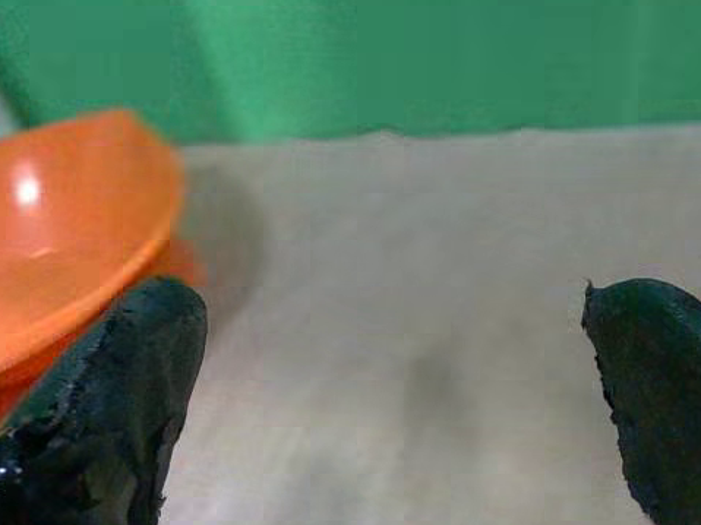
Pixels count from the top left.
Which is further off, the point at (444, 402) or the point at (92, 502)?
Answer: The point at (444, 402).
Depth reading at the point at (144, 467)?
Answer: About 74 mm.
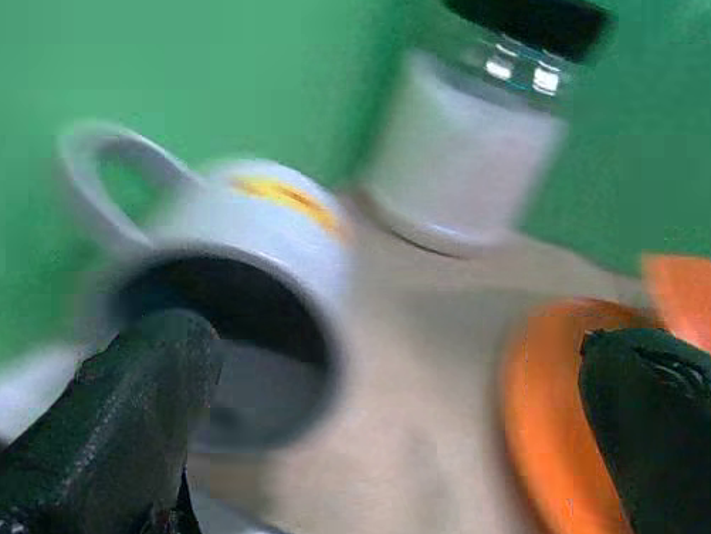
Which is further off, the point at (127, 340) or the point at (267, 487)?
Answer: The point at (267, 487).
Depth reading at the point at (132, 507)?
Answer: About 66 mm.
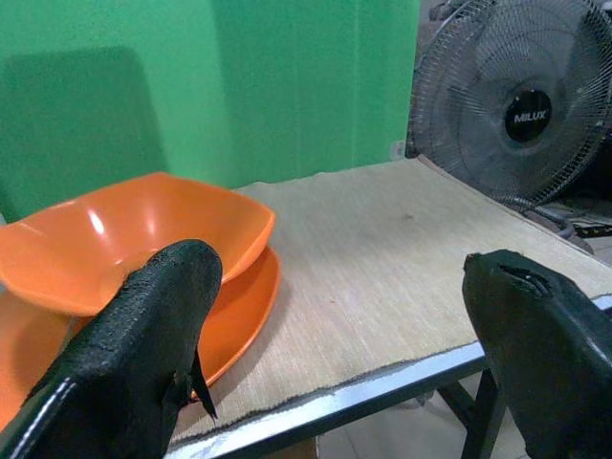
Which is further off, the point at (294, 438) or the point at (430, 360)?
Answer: The point at (430, 360).
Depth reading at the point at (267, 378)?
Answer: About 262 mm.
